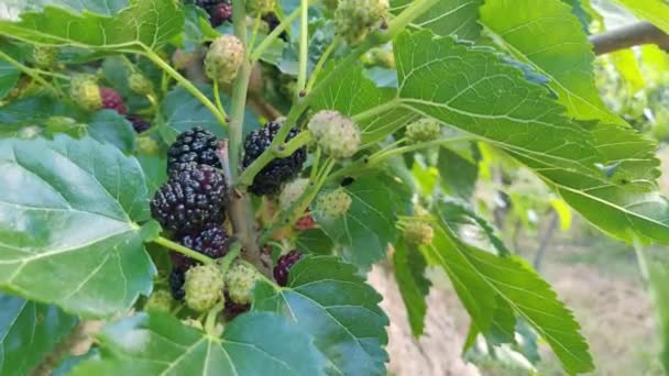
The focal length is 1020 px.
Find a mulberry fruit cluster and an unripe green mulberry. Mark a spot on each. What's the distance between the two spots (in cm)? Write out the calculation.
Mulberry fruit cluster: at (193, 211), depth: about 30.0 cm
Unripe green mulberry: at (335, 134), depth: about 28.1 cm
Gap in the image plane: about 4.7 cm
Depth gap = 30.0 - 28.1 = 1.9 cm
Straight-line distance = sqrt(gap in the image plane^2 + depth gap^2) = sqrt(4.7^2 + 1.9^2) = 5.1 cm
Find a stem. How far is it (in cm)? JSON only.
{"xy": [186, 85], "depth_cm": 31.9}
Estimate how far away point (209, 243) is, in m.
0.30
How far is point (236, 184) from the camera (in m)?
0.31
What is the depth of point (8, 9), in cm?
31.7
